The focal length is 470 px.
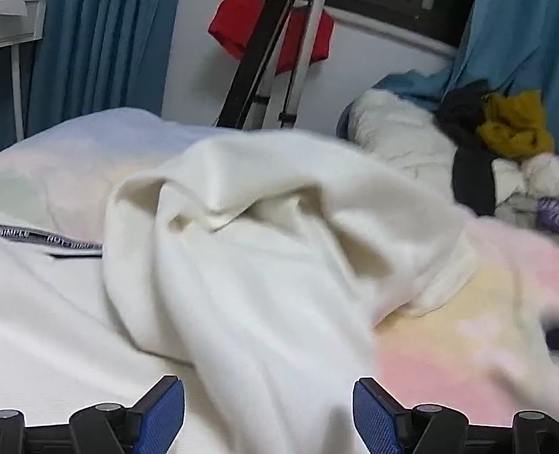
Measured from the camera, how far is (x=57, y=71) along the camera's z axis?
159.7 cm

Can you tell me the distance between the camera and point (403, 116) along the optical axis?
123.7 cm

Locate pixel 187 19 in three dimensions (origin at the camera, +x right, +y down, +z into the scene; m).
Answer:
(-0.330, -0.770, 1.584)

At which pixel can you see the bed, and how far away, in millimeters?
[485,314], 438 millimeters

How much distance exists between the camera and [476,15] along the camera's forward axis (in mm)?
1267

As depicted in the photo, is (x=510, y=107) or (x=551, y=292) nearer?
(x=551, y=292)

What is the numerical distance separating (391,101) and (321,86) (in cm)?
37.4

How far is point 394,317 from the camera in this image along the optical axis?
0.398 m

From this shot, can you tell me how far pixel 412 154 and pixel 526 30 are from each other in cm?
72.7

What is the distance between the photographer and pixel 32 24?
1.383m

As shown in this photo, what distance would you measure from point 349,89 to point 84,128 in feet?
4.025

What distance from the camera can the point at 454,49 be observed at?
4.853 feet

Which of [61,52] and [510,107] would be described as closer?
[510,107]

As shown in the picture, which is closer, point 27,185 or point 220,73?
point 27,185

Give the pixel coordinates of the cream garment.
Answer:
(265, 245)

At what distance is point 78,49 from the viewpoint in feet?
5.098

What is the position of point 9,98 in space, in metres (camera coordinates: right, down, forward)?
(-1.072, -0.540, 1.604)

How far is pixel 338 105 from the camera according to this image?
5.359 ft

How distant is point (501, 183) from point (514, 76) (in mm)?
573
